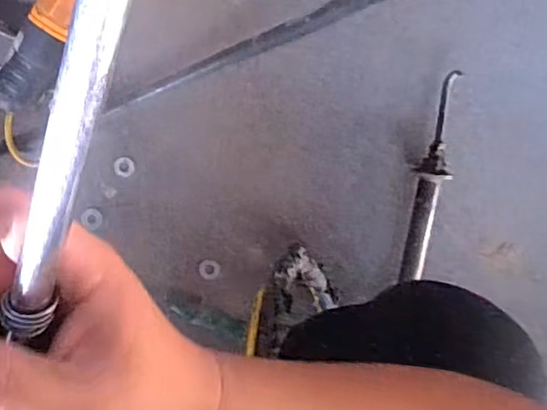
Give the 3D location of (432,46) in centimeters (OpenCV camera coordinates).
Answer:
(16.8, -17.9, 70.0)

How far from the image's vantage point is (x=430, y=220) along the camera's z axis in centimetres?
68.9

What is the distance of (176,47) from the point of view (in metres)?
0.667

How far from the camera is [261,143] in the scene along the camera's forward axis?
687mm

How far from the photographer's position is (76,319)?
218 mm

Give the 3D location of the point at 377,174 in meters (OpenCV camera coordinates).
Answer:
(0.108, -0.036, 0.703)

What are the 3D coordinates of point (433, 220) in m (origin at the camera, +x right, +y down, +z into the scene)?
(0.168, 0.015, 0.717)

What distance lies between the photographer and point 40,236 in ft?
0.623

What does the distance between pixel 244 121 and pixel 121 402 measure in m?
0.500

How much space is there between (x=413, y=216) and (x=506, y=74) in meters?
0.186

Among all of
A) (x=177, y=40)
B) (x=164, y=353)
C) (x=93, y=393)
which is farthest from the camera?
(x=177, y=40)

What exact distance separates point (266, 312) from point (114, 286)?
1.022ft

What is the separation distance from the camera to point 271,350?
509mm

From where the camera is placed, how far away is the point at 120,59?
2.131 ft

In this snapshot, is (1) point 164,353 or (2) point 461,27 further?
(2) point 461,27

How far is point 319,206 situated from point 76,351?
1.628 feet

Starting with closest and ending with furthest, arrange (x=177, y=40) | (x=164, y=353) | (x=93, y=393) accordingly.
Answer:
(x=93, y=393)
(x=164, y=353)
(x=177, y=40)

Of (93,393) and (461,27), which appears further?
(461,27)

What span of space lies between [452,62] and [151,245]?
0.397 m

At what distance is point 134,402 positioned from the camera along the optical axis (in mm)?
219

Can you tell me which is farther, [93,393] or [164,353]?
[164,353]

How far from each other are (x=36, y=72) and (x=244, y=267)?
0.326 metres

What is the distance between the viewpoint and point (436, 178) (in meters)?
0.680
